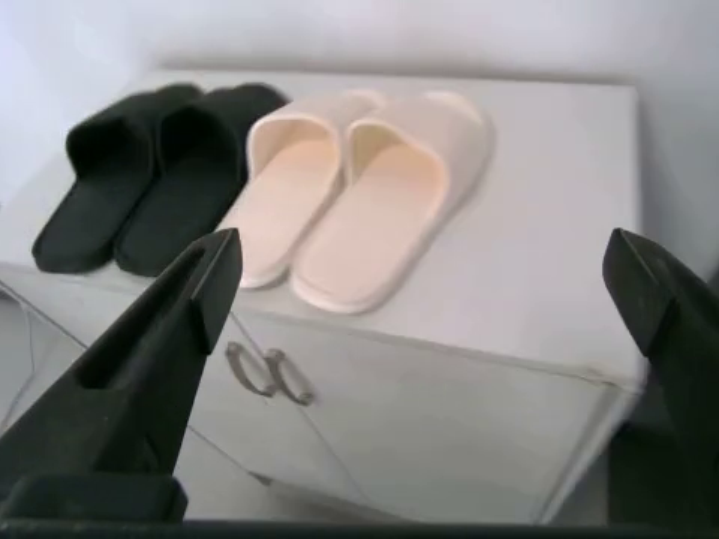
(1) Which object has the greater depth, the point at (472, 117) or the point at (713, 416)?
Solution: The point at (472, 117)
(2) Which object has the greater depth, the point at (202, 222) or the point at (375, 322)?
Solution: The point at (202, 222)
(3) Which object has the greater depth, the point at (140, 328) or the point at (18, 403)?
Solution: The point at (18, 403)
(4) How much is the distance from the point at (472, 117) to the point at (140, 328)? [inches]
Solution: 14.6in
